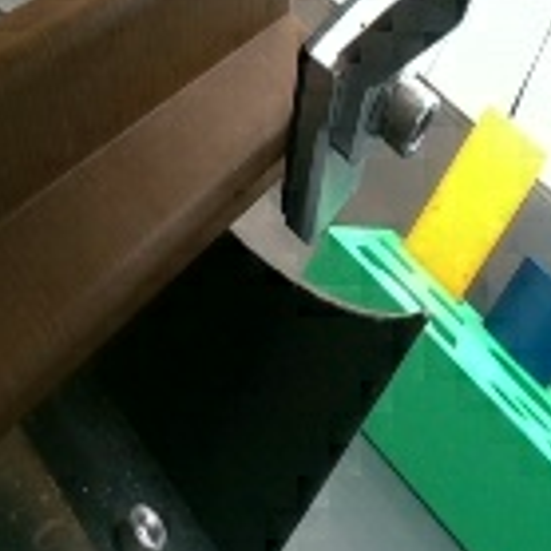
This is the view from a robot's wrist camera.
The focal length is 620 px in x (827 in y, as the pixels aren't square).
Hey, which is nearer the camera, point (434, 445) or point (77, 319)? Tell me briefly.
It looks like point (77, 319) is nearer.
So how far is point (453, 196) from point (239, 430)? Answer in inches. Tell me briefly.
It comes to 13.6 inches.
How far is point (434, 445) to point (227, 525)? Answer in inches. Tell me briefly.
Approximately 6.7 inches.
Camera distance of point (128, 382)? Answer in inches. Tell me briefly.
Somewhere near 6.6 inches.
